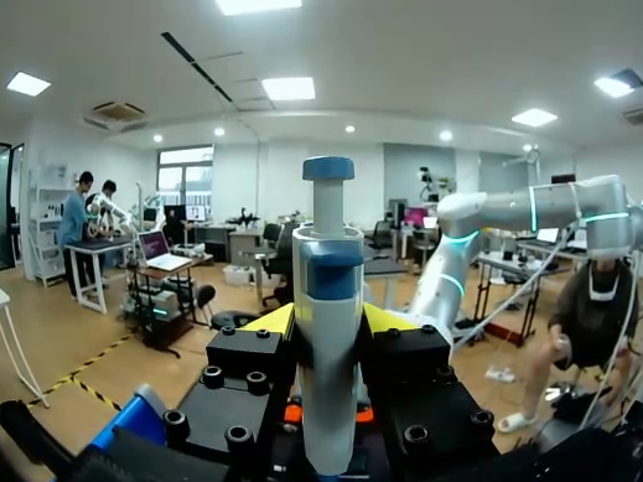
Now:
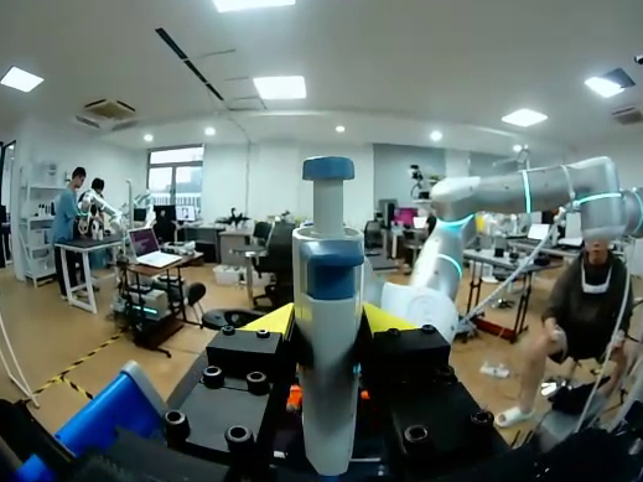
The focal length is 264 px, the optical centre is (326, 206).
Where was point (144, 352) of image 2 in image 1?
[154, 353]
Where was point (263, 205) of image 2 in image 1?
[273, 205]
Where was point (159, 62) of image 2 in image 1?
[166, 65]
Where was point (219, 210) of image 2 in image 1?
[230, 209]
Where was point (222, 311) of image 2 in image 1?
[231, 313]
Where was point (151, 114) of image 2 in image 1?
[160, 115]
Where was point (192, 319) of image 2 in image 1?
[202, 320]
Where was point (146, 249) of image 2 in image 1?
[156, 252]
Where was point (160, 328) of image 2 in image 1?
[170, 329]
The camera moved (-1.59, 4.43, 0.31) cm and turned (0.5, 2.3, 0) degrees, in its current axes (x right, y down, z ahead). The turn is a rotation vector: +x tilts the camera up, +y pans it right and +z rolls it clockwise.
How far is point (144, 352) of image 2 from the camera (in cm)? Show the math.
Same point in image 1: (154, 353)
Lens distortion: too large to triangulate
Depth ≈ 149.6 cm
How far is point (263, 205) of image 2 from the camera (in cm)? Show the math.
Same point in image 1: (273, 205)
Lens distortion: small
Without the rotation = (273, 205) rotated by (-0.5, -2.3, 0) degrees = (262, 207)
Disparity in y = 207 - 205 = 2 px, too small to triangulate
Depth ≈ 518.8 cm
